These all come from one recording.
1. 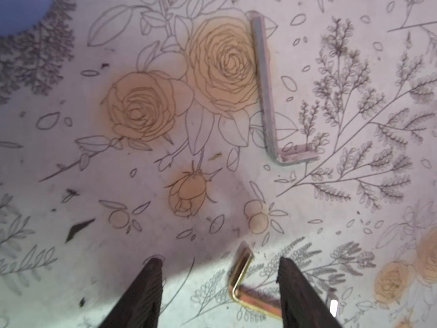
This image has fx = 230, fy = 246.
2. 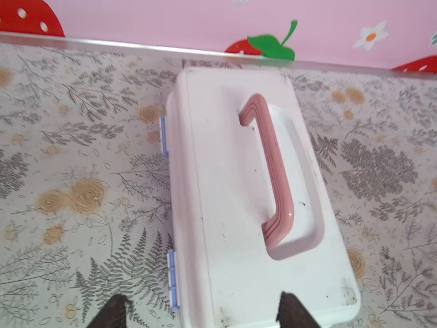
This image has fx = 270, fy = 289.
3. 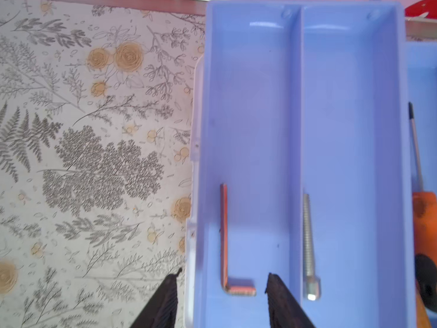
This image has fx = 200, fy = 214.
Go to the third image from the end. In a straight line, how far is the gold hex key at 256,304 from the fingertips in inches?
1.7 inches from the fingertips.
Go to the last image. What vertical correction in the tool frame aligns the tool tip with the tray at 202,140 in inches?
Offset is 1.9 inches up.
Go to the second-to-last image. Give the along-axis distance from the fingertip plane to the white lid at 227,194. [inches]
5.5 inches forward.
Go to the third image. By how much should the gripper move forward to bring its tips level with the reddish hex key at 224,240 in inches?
1.5 inches ahead.
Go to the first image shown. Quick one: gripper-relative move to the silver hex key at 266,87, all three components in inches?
Estimate: 0.8 inches to the right, 2.3 inches up and 1.7 inches forward.
